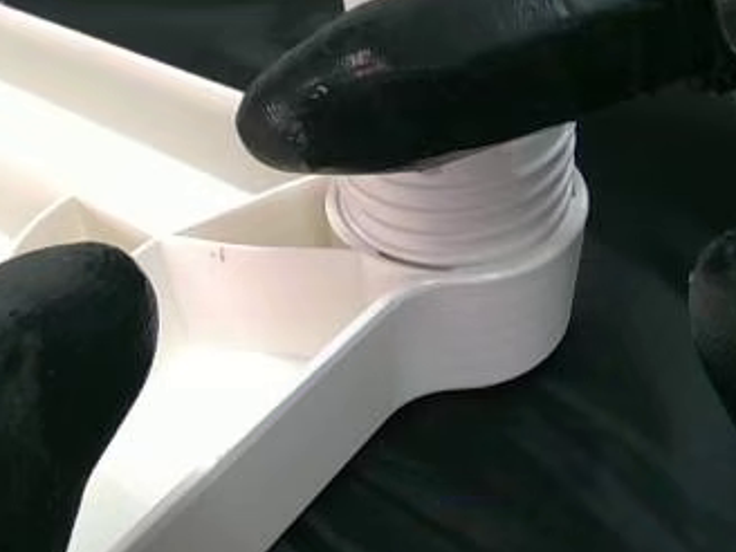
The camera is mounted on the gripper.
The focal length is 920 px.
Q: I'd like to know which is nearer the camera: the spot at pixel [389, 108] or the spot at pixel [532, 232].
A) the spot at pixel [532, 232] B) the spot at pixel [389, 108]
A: B
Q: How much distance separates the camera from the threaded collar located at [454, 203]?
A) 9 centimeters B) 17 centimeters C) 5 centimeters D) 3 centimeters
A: B
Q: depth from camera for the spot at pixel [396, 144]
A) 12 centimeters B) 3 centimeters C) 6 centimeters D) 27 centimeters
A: A
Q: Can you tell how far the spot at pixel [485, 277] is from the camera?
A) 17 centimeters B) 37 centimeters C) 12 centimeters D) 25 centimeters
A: A
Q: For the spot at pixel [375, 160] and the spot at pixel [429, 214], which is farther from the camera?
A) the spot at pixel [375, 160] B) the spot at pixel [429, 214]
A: B
